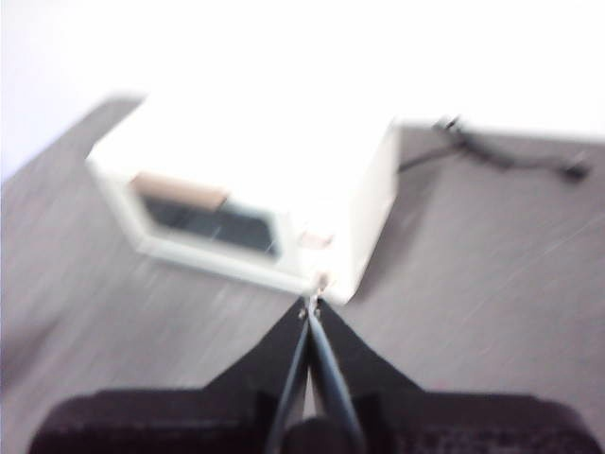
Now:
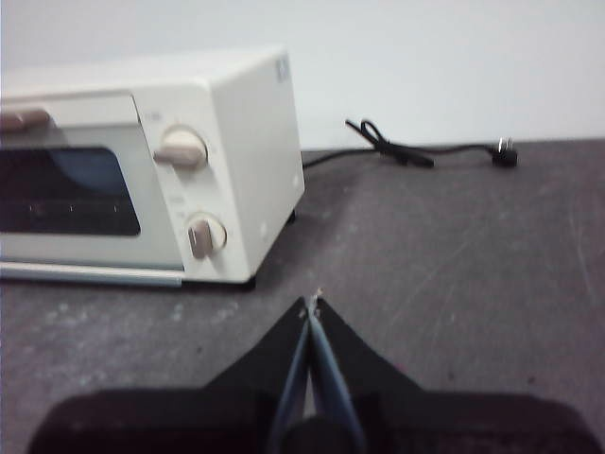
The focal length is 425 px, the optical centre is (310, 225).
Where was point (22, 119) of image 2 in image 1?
[212, 210]
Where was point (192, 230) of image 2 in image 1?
[318, 278]
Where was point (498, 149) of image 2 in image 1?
[572, 164]
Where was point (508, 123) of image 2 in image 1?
[592, 122]
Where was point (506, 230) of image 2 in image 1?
[554, 263]
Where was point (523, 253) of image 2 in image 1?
[560, 292]
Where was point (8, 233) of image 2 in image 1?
[185, 242]
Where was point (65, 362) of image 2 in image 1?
[236, 342]
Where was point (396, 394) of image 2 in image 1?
on the gripper
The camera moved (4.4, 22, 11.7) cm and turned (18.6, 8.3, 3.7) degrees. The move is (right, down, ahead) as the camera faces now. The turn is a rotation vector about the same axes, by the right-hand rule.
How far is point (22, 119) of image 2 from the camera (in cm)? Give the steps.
Match in image 1: (212, 210)
Lens distortion: small
With the camera's turn undone = (212, 210) rotated by (-18.6, -8.3, -3.7) degrees = (142, 364)
Disparity in y = 364 - 119 = 245 px
Pixels from centre = 364 - 225 = 139 px
Depth = (focal length * move down - pixels from centre * move ahead) / disparity = (425 * 22 - 139 * 11.7) / 245 = (9350 - 1626.3) / 245 = 7723.7 / 245 = 31.5 cm
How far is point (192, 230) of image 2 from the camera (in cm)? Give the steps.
Match in image 1: (318, 278)
Lens distortion: small
With the camera's turn undone = (318, 278) rotated by (-18.6, -8.3, -3.7) degrees = (262, 432)
Disparity in y = 432 - 230 = 202 px
Pixels from centre = 432 - 225 = 207 px
Depth = (focal length * move down - pixels from centre * move ahead) / disparity = (425 * 22 - 207 * 11.7) / 202 = (9350 - 2421.9) / 202 = 6928.1 / 202 = 34.3 cm
